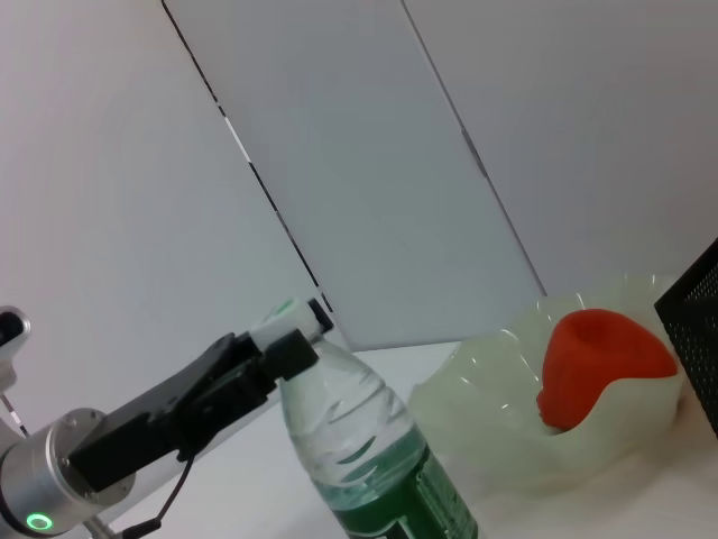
camera-to-bottle at <376, 465> distance (m): 0.327
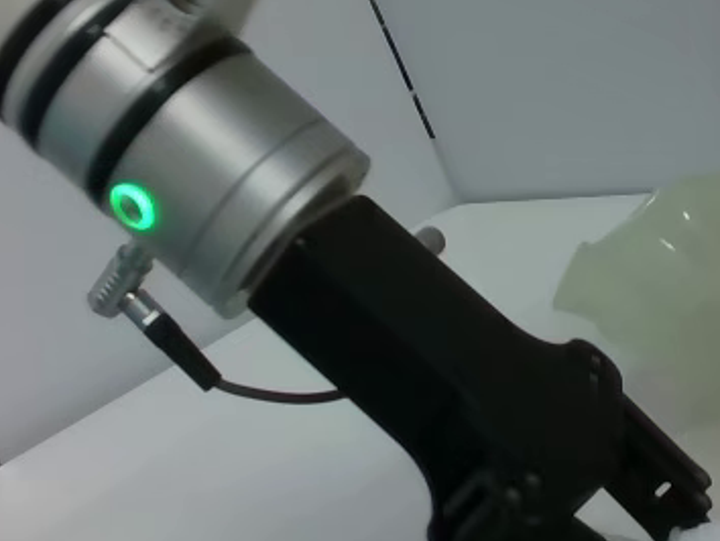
camera-to-point <631, 472> distance (m): 0.341
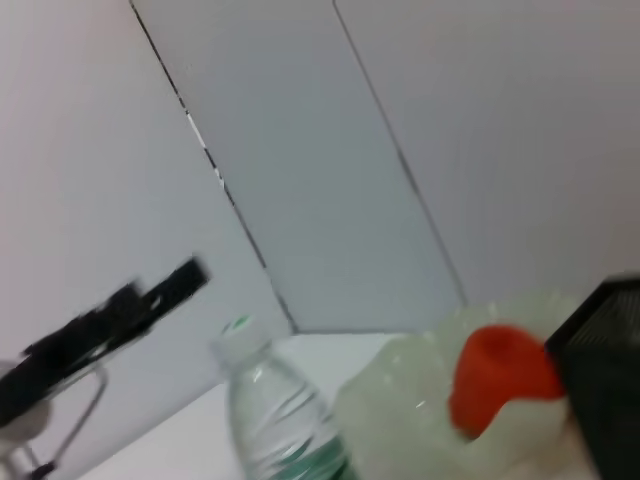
camera-to-point <533, 156> distance (m): 0.494
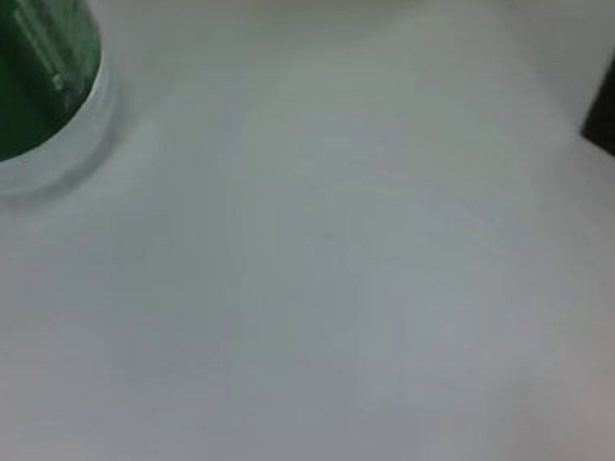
camera-to-point <128, 78> distance (m): 0.277
